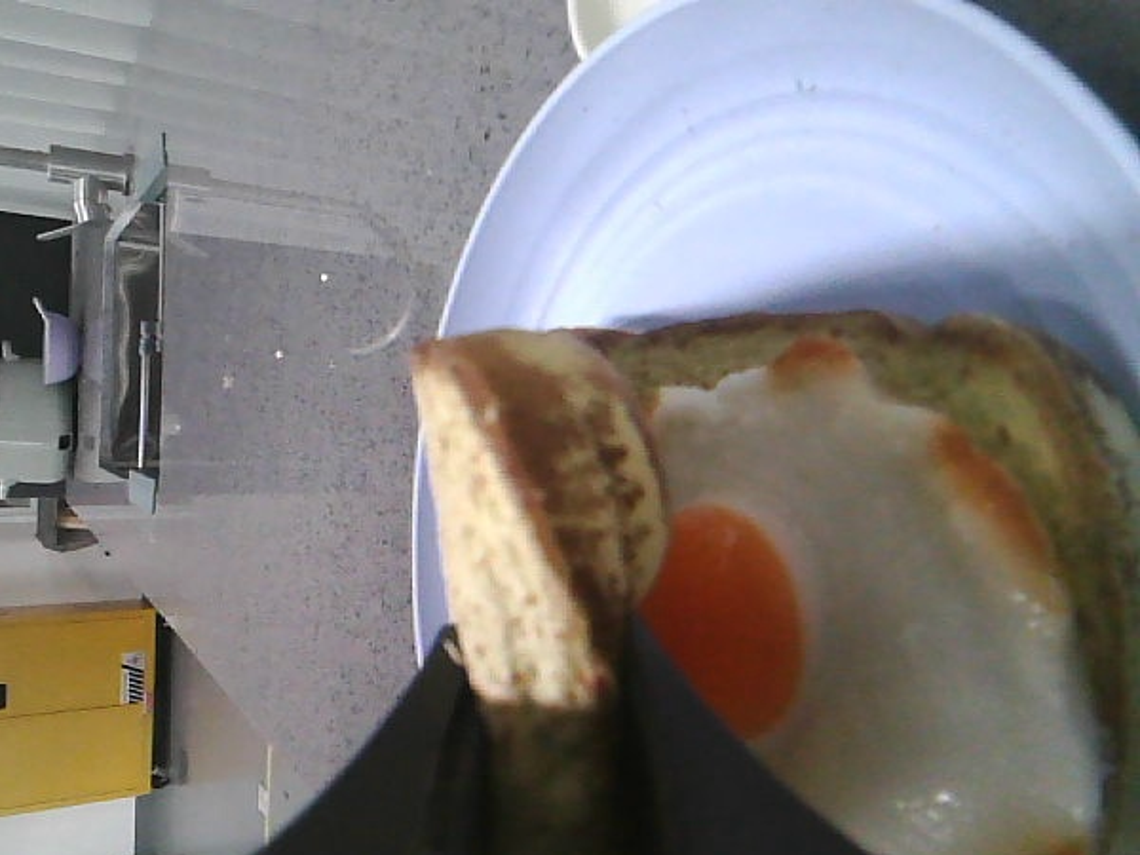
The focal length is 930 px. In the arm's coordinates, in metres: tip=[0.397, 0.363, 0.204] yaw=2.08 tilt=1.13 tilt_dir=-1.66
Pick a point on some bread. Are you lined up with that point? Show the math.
Bread: pixel (546, 485)
Spot straight below the gripper: (803, 673)
Error right in the picture ≈ 0.026 m (measured parallel to the ground, though from here the point appears left of the landing spot)
Error up in the picture ≈ 0.022 m
Picture right, in the arm's axes = (cos(yaw), sin(yaw)) = (cos(2.08), sin(2.08)) = (-0.487, 0.873)
Picture up, in the arm's axes = (-sin(yaw), cos(yaw)) = (-0.873, -0.487)
Move = error right × picture right + error up × picture up = 0.026 × (-0.487, 0.873) + 0.022 × (-0.873, -0.487) = (-0.032, 0.012) m
New position = tip + move = (0.397, 0.363) + (-0.032, 0.012) = (0.365, 0.375) m
Length of the move = √((-0.032)² + 0.012²) = 0.034 m
Lined up (within 0.02 m)? 0.034 ≥ 0.02, so no
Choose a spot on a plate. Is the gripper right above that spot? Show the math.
Plate: pixel (897, 156)
Spot straight below the gripper: (803, 673)
Error right in the picture ≈ 0.006 m
Error up in the picture ≈ 0.083 m
Picture right, in the arm's axes = (cos(yaw), sin(yaw)) = (cos(2.08), sin(2.08)) = (-0.487, 0.873)
Picture up, in the arm's axes = (-sin(yaw), cos(yaw)) = (-0.873, -0.487)
Move = error right × picture right + error up × picture up = 0.006 × (-0.487, 0.873) + 0.083 × (-0.873, -0.487) = (-0.075, -0.035) m
New position = tip + move = (0.397, 0.363) + (-0.075, -0.035) = (0.322, 0.328) m
Length of the move = √((-0.075)² + (-0.035)²) = 0.083 m
Lined up (within 0.02 m)? 0.083 ≥ 0.02, so no
